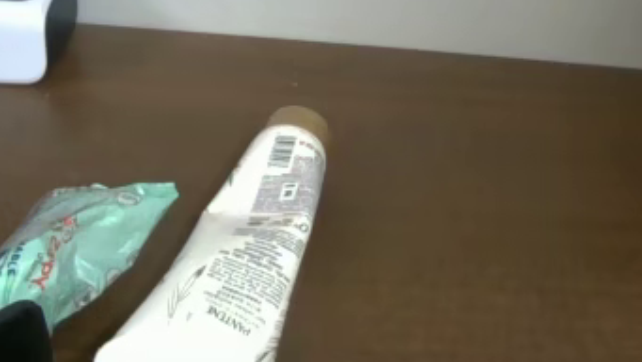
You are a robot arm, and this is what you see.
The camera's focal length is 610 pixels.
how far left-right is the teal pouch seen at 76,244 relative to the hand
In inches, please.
left by 5.2
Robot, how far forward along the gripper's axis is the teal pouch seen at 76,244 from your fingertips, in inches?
6.5
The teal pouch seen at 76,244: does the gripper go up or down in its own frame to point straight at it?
down
